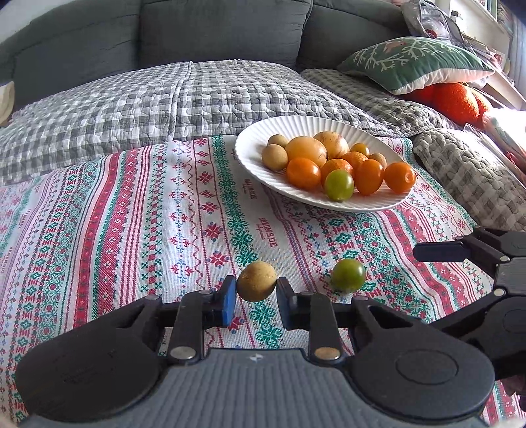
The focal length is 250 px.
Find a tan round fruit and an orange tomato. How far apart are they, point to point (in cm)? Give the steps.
Tan round fruit: at (256, 281), depth ≈ 14.4 cm
Orange tomato: at (398, 175), depth ≈ 20.9 cm
Gap across the image ≈ 16.3 cm
Depth gap = 20.9 − 14.4 = 6.5 cm
Straight-line distance = √(gap across the image² + depth gap²) = √(16.3² + 6.5²) = 17.5 cm
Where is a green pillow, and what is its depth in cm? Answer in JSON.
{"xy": [404, 64], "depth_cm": 38.7}
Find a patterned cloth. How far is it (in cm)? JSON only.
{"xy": [165, 219], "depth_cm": 21.8}
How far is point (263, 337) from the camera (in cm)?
15.7
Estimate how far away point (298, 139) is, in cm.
25.3
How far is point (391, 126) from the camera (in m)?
0.37
